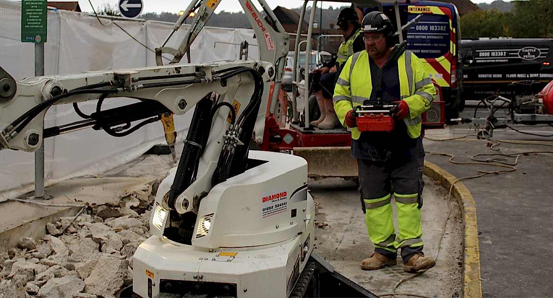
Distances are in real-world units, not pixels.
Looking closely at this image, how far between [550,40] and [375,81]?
15.9 m

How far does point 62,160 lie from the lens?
29.8 ft

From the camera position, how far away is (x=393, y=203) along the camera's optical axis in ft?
27.6

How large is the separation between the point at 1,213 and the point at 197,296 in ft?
12.7

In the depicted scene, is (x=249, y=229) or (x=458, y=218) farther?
(x=458, y=218)

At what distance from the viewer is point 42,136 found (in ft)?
9.81

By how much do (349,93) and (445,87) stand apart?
9.35 m

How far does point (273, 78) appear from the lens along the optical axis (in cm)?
436

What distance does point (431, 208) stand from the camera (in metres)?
8.15

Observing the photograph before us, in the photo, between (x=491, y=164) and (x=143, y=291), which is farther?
(x=491, y=164)

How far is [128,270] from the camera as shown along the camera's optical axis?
17.4 feet

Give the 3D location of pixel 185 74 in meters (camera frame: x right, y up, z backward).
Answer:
(-0.48, 0.40, -3.59)

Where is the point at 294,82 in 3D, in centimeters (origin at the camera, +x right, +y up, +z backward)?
(25, 92, -943)

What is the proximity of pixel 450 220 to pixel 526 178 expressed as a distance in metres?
2.14

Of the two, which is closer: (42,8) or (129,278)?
(129,278)

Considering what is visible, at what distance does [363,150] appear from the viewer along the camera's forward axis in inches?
220

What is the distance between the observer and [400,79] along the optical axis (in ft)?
18.1

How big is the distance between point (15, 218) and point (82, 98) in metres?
3.84

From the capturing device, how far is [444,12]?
1396 cm

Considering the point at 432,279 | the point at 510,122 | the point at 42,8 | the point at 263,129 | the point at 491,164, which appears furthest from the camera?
the point at 510,122

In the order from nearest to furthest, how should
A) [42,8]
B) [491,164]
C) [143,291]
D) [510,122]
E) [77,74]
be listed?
[77,74], [143,291], [42,8], [491,164], [510,122]

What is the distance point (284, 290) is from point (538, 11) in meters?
31.4

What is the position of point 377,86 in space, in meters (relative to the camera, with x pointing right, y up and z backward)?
(0.83, 0.51, -5.57)
